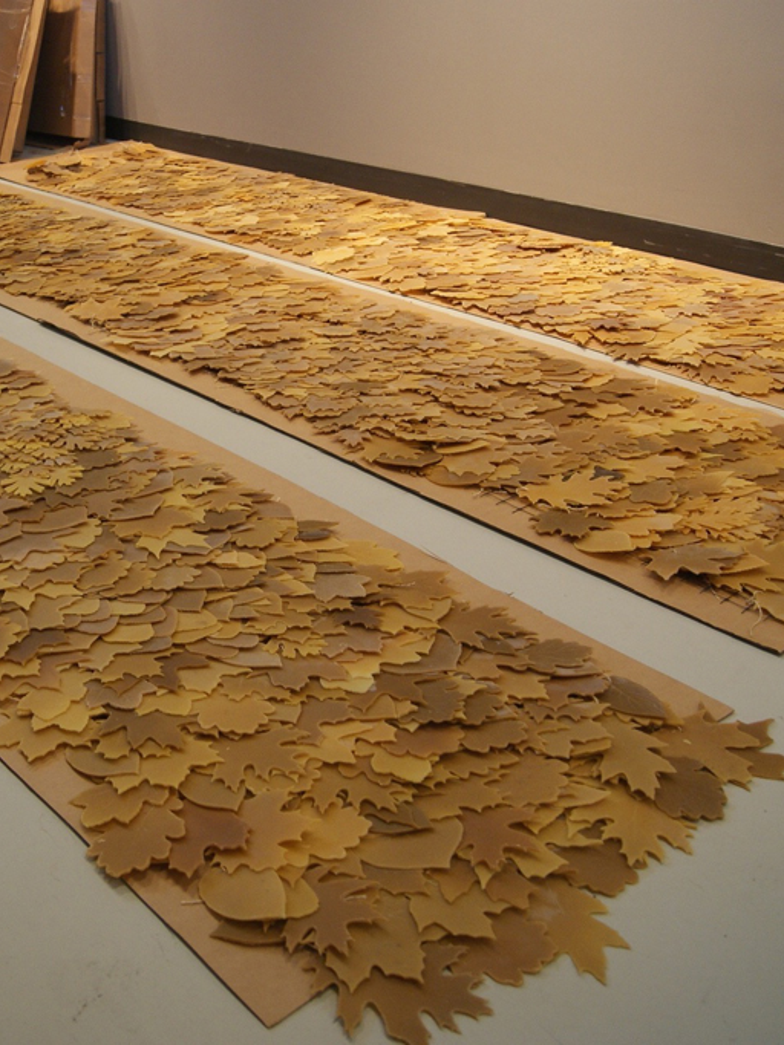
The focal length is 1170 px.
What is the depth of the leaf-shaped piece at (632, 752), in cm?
137.5
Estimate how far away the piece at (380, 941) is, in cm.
114.4
